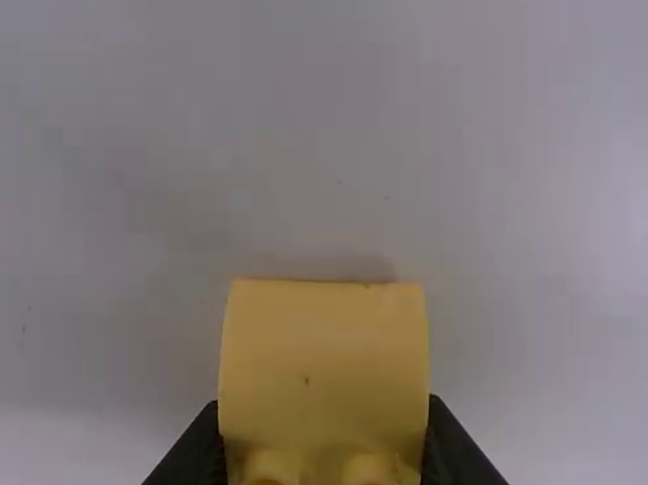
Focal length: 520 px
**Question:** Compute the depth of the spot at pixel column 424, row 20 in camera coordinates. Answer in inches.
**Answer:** 3in

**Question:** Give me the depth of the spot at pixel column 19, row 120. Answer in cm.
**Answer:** 7cm

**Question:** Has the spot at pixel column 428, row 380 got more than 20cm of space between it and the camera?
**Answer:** no

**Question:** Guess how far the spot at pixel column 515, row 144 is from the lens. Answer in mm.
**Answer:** 81mm

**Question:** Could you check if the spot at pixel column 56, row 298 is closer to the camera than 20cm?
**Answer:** yes

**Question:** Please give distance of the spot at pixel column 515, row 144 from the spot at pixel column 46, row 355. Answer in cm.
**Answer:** 9cm

